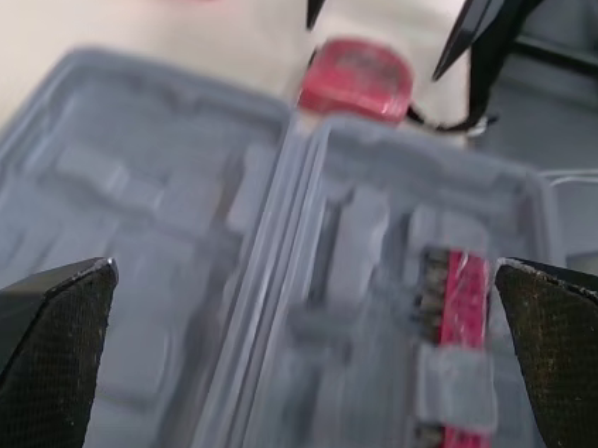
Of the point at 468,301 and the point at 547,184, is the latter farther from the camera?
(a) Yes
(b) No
a
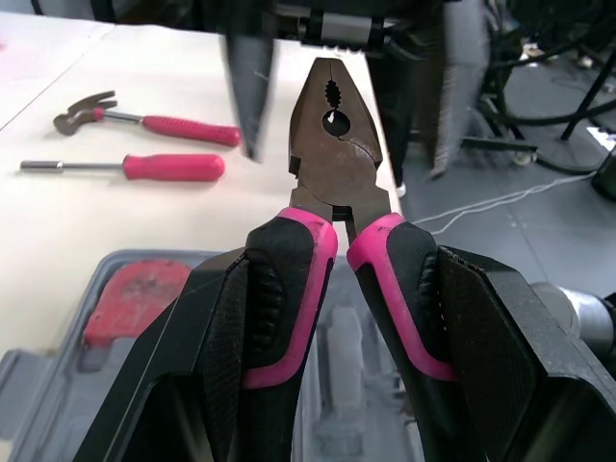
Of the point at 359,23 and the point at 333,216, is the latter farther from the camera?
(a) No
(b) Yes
a
